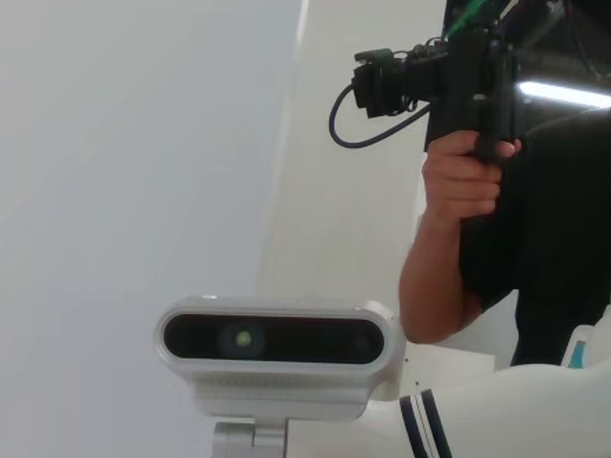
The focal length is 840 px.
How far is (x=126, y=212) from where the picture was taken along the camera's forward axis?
0.671 metres

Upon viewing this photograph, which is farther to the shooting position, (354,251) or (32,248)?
(354,251)

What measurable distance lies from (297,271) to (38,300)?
834mm

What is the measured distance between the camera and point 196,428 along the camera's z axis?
0.657 m

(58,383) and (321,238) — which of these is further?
(321,238)

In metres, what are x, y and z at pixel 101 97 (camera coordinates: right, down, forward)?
(-0.164, -0.105, 0.680)

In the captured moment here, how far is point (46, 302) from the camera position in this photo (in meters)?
0.658

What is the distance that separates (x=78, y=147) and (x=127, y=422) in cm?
22.2

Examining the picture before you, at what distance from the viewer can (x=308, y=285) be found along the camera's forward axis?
1.468 m

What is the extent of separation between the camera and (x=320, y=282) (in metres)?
1.472

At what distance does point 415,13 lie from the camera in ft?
5.157

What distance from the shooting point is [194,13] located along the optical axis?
695 mm

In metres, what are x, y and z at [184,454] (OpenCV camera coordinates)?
(-0.095, 0.177, 0.654)

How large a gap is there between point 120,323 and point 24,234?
10.3 centimetres

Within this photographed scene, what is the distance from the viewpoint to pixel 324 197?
1496 mm

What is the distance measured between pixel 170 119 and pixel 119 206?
3.22 inches

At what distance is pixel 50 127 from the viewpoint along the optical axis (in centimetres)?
67.3

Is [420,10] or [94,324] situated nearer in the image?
[94,324]

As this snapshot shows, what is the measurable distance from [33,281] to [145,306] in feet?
0.292

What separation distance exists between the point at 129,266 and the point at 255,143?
0.142 m

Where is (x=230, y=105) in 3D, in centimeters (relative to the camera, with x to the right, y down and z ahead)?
(-6.1, -10.0, 68.9)
